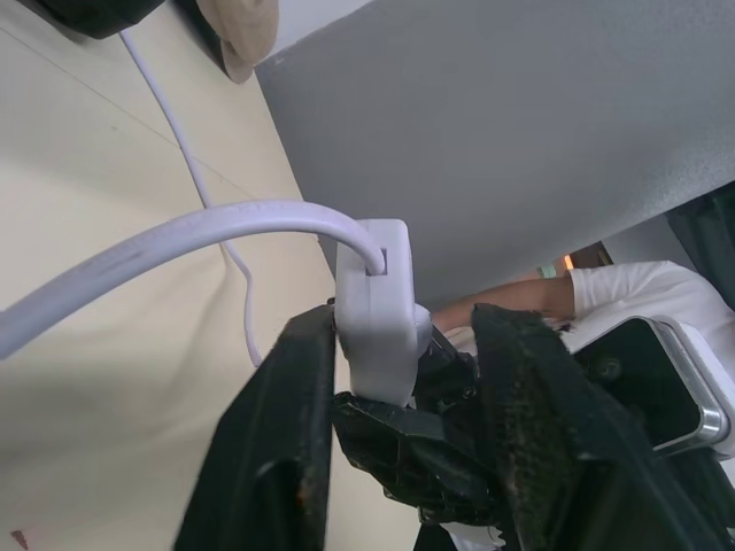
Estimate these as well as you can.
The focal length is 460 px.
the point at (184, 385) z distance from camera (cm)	23
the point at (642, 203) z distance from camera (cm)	84
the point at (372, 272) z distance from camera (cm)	9
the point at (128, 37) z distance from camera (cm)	33
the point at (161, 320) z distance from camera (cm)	24
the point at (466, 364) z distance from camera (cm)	15
